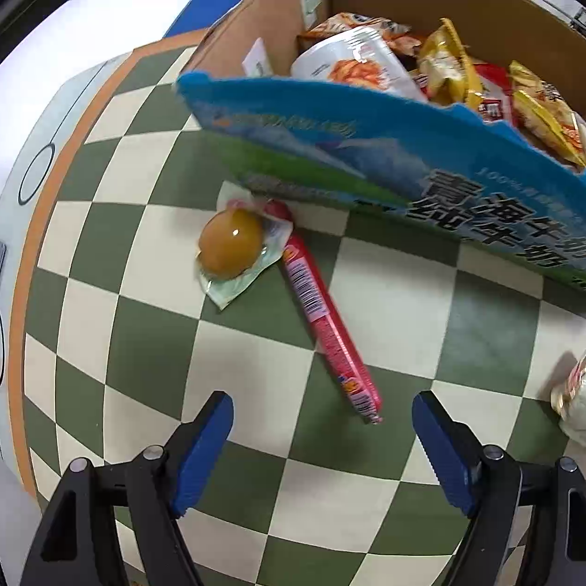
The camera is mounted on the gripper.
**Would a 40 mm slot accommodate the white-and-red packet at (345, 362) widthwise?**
Yes

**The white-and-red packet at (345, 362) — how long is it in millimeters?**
About 121 mm

